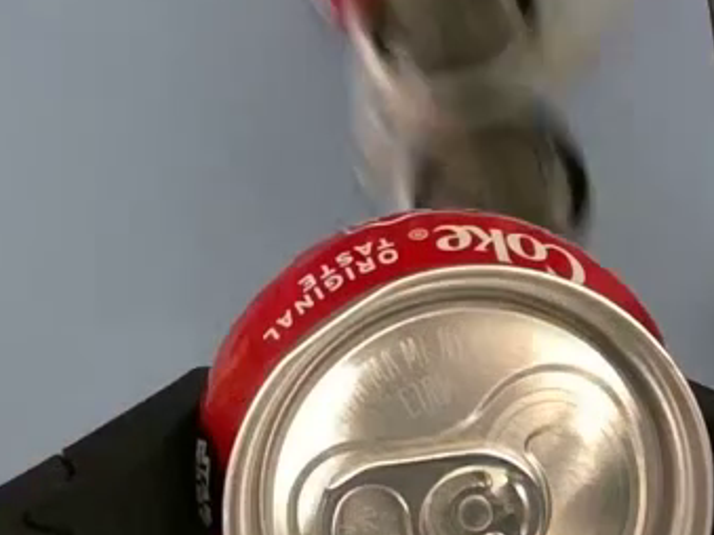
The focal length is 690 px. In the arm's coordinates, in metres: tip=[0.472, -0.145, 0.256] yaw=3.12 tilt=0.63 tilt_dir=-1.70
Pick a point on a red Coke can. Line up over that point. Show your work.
Red Coke can: at (458, 449)
Where the gripper would land: (433, 401)
Error right in the image ≈ -0.004 m
Error up in the image ≈ -0.009 m
Image right, in the arm's axes = (cos(yaw), sin(yaw)) = (cos(3.12), sin(3.12)) = (-1.000, 0.022)
Image up, in the arm's axes = (-sin(yaw), cos(yaw)) = (-0.022, -1.000)
Move = error right · image right + error up · image up = -0.004 · (-1.000, 0.022) + (-0.009) · (-0.022, -1.000) = (0.004, 0.009) m
Target = tip + move = (0.472, -0.145) + (0.004, 0.009) = (0.476, -0.136) m
Distance to move = √(0.004² + 0.009²) = 0.010 m
Lined up before moving (within 0.02 m)? 0.010 < 0.02, so yes
